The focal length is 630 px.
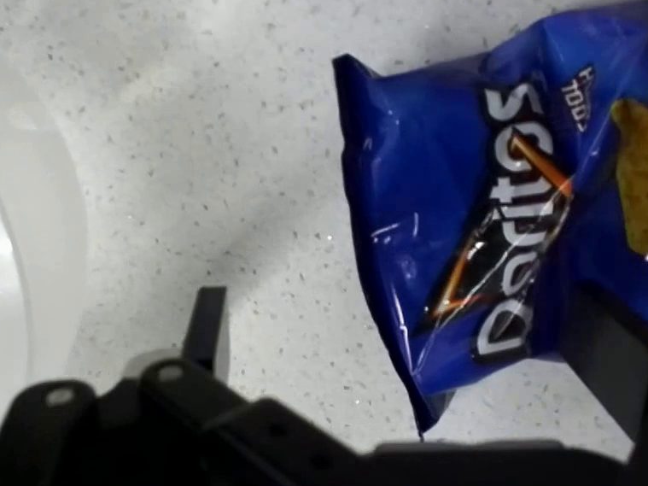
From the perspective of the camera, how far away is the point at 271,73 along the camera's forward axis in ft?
0.73

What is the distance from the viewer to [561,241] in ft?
0.56

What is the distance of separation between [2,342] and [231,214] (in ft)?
0.41

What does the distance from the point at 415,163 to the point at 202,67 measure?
10.5 centimetres

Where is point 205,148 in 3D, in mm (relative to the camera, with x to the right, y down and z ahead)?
(-46, -36, 238)

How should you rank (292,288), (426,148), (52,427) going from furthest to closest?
1. (292,288)
2. (426,148)
3. (52,427)

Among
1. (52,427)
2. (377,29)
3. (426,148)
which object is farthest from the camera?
(377,29)

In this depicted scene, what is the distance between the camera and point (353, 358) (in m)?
0.26

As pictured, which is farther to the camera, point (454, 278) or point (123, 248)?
point (123, 248)

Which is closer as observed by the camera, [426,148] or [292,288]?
[426,148]

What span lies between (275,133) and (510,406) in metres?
0.13

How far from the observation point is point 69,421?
9.8 centimetres

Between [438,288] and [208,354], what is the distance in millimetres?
70

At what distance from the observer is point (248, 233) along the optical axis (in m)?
0.25

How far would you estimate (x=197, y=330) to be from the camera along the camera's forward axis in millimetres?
132

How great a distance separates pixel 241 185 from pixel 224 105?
31mm

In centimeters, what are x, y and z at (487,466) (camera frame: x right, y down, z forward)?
(2.4, 3.3, 9.5)

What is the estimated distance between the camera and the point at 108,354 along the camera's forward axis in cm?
28.0

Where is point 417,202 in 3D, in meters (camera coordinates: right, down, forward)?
(0.024, -0.011, 0.164)

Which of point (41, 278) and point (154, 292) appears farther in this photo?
point (154, 292)

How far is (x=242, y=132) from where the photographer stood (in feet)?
0.77

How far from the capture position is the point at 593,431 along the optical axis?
23.3cm

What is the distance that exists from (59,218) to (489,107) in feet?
0.45
